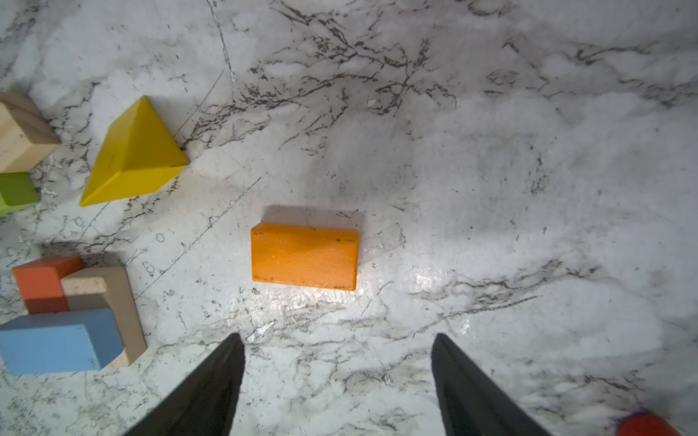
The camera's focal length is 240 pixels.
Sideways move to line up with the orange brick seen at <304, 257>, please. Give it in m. left by 0.017 meters
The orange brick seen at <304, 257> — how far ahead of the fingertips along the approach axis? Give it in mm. 43 millimeters
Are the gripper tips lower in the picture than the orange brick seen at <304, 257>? yes
